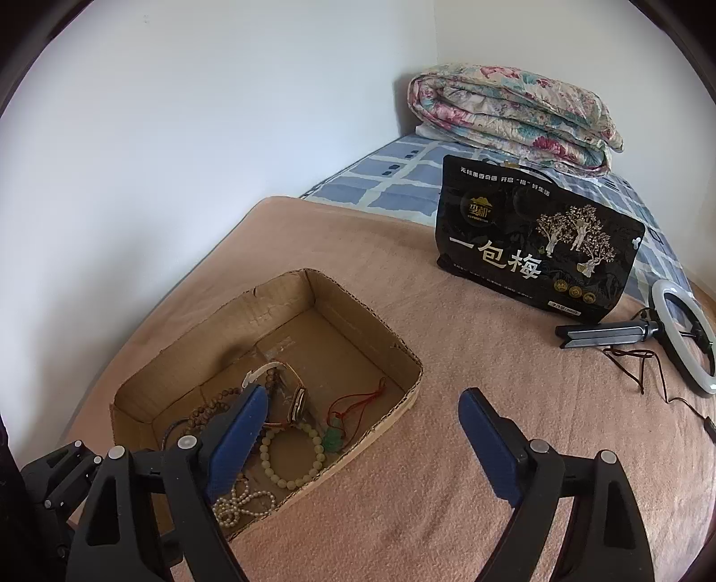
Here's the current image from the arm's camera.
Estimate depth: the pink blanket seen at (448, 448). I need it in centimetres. 20.4
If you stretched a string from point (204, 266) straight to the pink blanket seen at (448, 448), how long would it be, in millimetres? 420
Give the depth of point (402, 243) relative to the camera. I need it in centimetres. 38.1
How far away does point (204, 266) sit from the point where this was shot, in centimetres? 39.0
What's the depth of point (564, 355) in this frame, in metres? 0.244
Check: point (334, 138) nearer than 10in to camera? no
